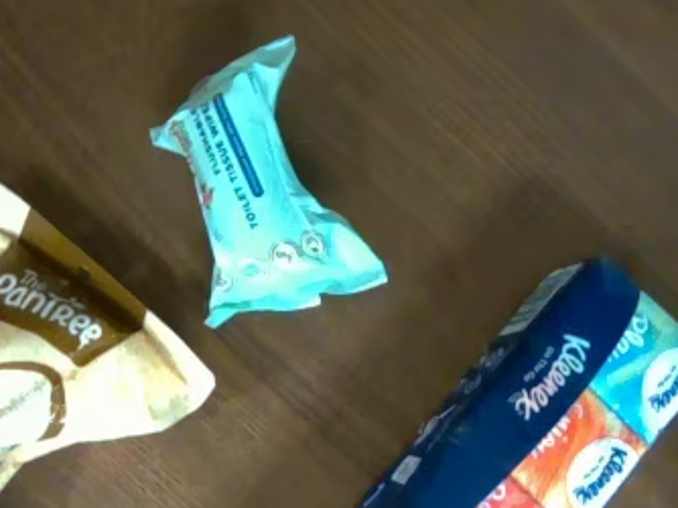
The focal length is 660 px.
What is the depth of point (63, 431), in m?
0.279
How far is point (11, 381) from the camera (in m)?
0.260
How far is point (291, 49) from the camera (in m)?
0.293
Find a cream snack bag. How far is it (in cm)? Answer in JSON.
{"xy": [61, 370], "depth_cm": 27.1}
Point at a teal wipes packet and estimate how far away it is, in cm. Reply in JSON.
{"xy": [291, 257], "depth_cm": 28.4}
